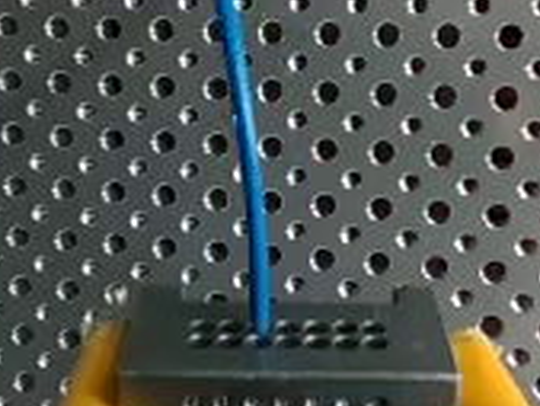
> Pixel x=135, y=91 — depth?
About 0.349 meters
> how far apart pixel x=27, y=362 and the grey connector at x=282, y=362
About 0.291 meters
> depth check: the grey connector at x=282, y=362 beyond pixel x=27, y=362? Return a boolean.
False
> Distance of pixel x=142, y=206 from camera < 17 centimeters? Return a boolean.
False
